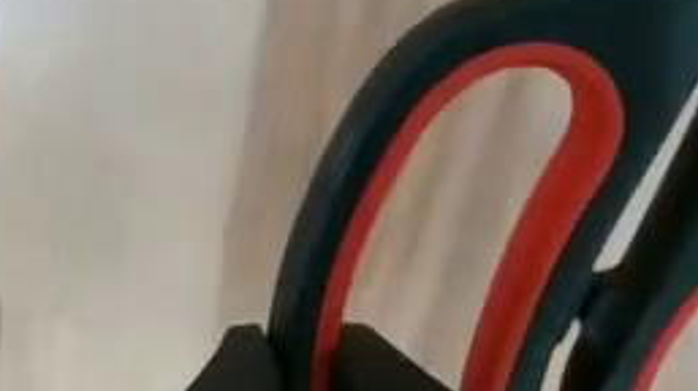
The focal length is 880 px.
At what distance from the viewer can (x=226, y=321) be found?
0.522ft

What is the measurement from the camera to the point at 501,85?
0.159 m

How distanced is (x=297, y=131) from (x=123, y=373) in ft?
0.179

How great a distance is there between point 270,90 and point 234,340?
0.062m

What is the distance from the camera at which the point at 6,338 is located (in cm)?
15.1

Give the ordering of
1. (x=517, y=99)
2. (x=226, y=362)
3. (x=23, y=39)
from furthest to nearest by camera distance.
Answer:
(x=517, y=99) → (x=23, y=39) → (x=226, y=362)

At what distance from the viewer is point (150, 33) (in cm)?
14.5

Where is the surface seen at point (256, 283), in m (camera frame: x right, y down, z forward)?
(-0.017, 0.016, 0.158)

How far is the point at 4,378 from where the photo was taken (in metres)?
0.153

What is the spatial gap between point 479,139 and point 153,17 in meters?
0.061

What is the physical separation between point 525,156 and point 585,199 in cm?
6.8

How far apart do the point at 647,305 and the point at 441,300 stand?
0.069 meters

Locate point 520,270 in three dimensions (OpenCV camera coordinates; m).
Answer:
(0.018, 0.008, 0.099)

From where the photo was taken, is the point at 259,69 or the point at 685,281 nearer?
the point at 685,281

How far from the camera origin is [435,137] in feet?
0.521

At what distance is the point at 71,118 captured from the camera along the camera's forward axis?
0.476ft

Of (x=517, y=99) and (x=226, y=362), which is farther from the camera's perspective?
(x=517, y=99)

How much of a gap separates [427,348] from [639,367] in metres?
0.070

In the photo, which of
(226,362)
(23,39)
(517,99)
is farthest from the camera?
(517,99)

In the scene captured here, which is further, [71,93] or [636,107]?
[71,93]

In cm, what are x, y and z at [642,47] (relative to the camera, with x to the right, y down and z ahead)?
(2.8, -1.4, 9.1)

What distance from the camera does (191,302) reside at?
0.514ft

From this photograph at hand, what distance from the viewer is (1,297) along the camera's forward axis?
0.149 meters
